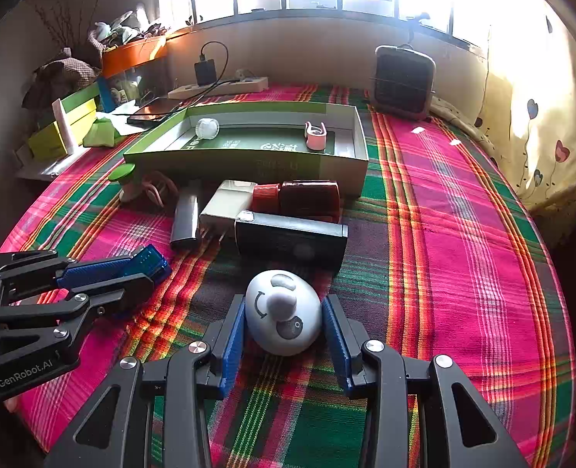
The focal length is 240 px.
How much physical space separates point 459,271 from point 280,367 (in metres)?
0.139

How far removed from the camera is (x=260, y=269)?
0.145 m

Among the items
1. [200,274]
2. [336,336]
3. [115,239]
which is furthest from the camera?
[115,239]

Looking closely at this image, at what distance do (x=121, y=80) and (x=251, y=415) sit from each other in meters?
0.791

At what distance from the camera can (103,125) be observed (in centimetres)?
28.7

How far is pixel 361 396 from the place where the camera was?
0.209ft

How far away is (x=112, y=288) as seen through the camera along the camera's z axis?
0.102 m

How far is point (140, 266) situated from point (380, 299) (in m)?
0.150

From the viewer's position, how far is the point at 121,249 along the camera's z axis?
0.158 meters

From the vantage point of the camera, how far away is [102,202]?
205mm

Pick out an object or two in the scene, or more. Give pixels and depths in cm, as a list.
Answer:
- white egg-shaped face toy [282, 311]: 10.1 cm
- beige wall [304, 52]: 47.3 cm

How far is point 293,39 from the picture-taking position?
1.489ft

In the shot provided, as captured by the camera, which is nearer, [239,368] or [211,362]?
[211,362]

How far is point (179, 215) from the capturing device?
16.7cm

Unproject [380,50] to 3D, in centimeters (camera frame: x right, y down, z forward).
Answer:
(16.4, -32.1, 29.9)

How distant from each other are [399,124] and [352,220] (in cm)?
26.8

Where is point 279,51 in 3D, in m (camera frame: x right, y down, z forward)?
(-0.018, -0.476, 0.484)

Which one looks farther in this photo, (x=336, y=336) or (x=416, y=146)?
(x=416, y=146)
